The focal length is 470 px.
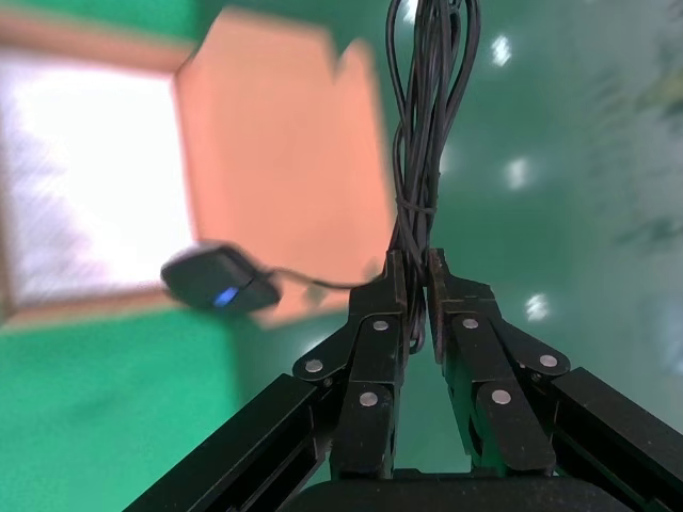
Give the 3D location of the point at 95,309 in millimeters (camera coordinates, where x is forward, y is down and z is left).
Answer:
(434, 48, 217)

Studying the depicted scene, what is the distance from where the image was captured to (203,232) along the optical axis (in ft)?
1.630

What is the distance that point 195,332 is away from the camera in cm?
48.5

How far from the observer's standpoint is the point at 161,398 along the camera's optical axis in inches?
17.91

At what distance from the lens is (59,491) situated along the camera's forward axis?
396 millimetres

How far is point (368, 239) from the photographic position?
1.870 feet

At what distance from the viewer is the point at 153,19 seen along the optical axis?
51.0cm

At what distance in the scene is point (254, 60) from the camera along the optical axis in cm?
51.3

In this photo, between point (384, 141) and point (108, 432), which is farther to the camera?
point (384, 141)

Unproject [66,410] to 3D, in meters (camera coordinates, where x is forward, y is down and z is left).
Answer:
(0.408, 0.129, 0.228)

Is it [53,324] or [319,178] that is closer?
[53,324]

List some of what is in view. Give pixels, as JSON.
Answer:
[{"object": "mouse", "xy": [220, 281]}, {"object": "cord", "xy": [424, 129]}]

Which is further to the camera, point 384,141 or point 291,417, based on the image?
point 384,141

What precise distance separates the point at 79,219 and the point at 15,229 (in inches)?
1.86

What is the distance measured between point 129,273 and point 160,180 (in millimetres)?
99

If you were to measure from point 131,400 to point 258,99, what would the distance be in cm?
32.3

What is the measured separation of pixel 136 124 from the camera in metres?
0.481

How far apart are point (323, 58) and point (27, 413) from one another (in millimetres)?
466
